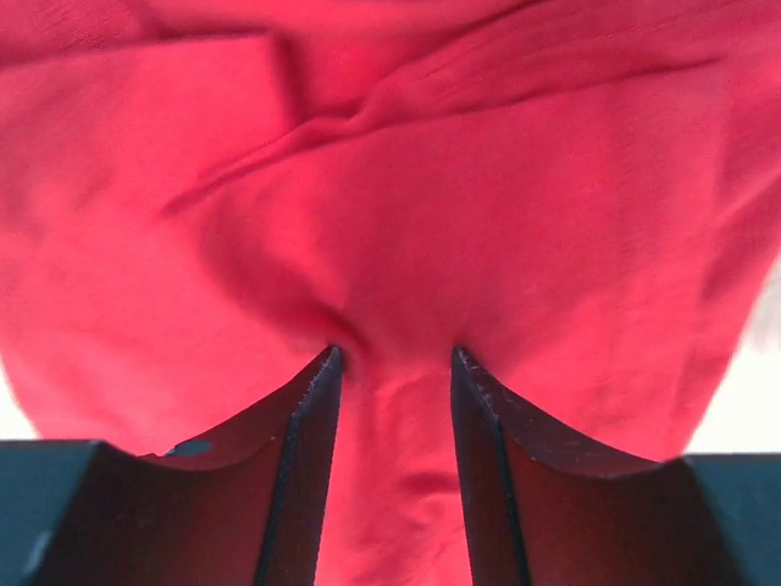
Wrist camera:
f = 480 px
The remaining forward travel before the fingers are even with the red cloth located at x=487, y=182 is 24 millimetres.
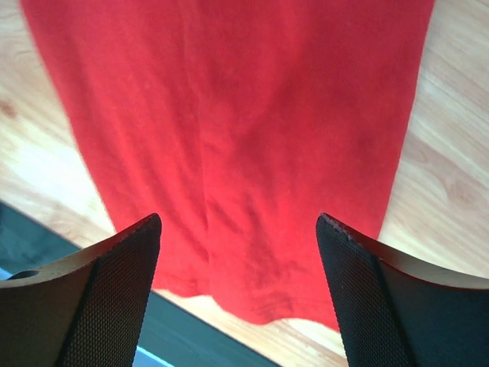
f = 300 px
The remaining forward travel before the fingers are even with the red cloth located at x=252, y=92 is 72 millimetres.
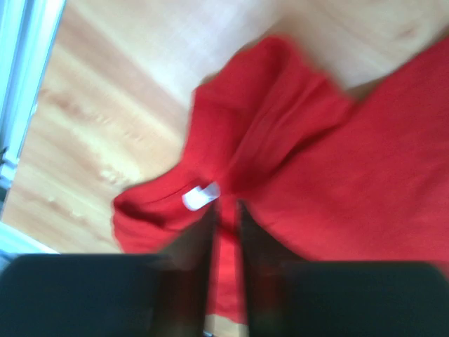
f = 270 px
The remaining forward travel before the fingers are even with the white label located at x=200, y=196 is 32 millimetres.
